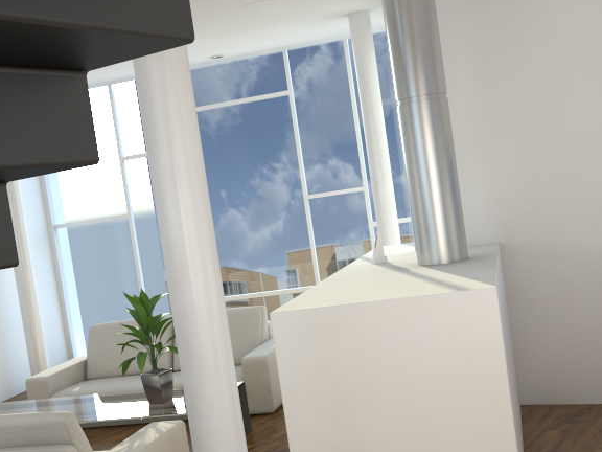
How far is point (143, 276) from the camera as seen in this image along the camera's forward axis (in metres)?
7.97

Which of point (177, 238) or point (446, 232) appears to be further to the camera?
point (446, 232)

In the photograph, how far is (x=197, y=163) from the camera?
2.45m

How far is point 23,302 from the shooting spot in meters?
7.07

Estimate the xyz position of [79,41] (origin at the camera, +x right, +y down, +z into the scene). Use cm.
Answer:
(-33, -28, 139)

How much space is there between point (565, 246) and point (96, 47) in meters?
3.57

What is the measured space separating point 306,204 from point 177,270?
17.0ft

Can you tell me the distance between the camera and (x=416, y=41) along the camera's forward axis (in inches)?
157

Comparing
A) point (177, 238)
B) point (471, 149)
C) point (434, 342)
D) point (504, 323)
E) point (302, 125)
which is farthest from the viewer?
point (302, 125)

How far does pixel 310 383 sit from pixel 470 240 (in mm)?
1977

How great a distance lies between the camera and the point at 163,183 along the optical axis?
243 cm

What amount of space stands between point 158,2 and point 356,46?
16.6 feet

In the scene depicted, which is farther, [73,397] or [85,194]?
[85,194]

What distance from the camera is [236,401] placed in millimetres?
2488

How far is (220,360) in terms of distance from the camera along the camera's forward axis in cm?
245

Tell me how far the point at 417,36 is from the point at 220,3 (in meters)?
1.84

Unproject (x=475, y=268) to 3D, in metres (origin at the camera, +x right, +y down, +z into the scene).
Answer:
(0.67, 0.17, 3.65)

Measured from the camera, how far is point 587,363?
4.62 m

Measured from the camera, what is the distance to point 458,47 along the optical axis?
4783 millimetres

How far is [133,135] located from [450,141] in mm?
4408

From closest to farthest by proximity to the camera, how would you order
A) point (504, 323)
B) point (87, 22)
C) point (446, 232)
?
point (87, 22), point (504, 323), point (446, 232)

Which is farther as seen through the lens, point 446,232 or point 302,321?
point 446,232

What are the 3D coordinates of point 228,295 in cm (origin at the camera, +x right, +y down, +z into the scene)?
(-62, 59, 782)
